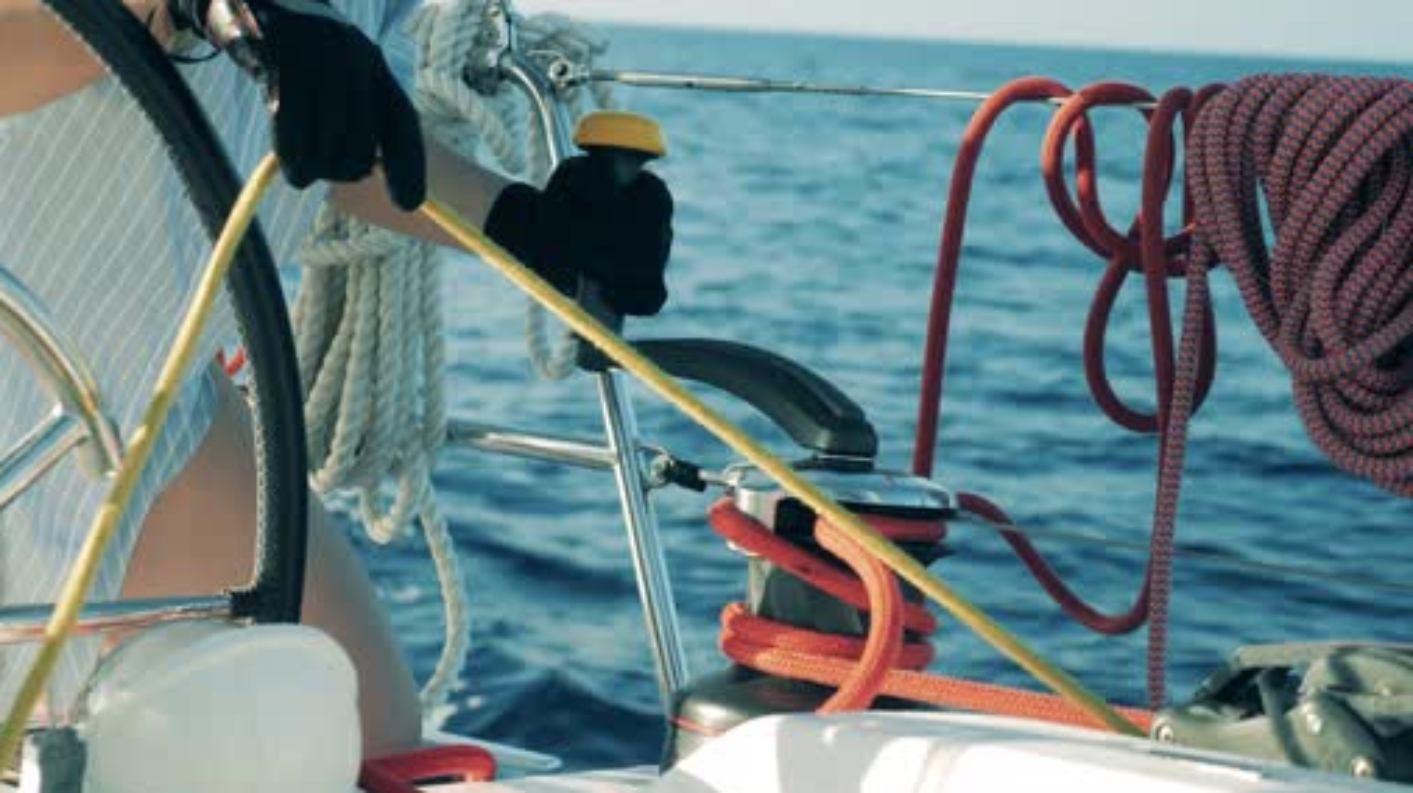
Input: Length of the straight line joining the coiled white rope near (400, 311) and the yellow rope near (774, 467), in feet? Answer in JSON.
Output: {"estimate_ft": 3.9}
Input: What's the extra depth of the coiled white rope near (400, 311) beyond the stainless steel tube near (90, 618), in feet? Answer in JSON.
Output: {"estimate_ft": 3.4}
Input: Depth order question: does the black sailing glove near (593, 233) come after the yellow rope near (774, 467) going away from the camera? Answer in JSON.
Output: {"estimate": true}
